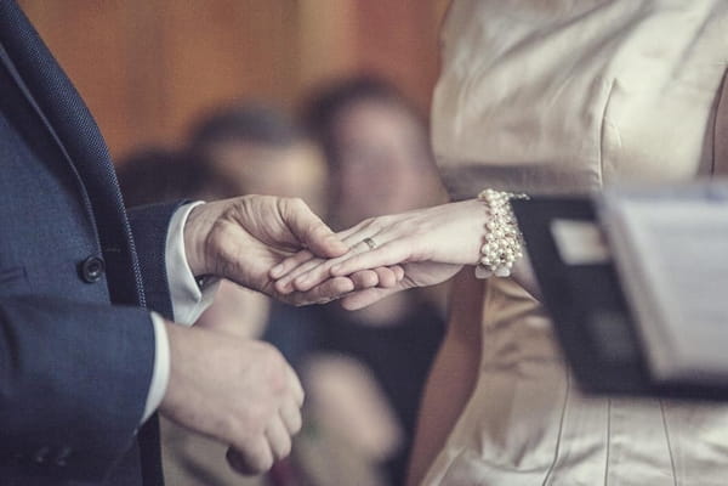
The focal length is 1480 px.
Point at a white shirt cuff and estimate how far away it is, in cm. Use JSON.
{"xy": [183, 275], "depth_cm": 123.9}
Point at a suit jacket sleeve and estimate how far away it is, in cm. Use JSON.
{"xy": [153, 252], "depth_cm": 122.3}
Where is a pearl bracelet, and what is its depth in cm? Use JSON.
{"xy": [500, 235], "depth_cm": 120.7}
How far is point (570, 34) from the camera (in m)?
1.301
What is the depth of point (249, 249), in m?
1.228
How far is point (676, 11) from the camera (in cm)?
125.1
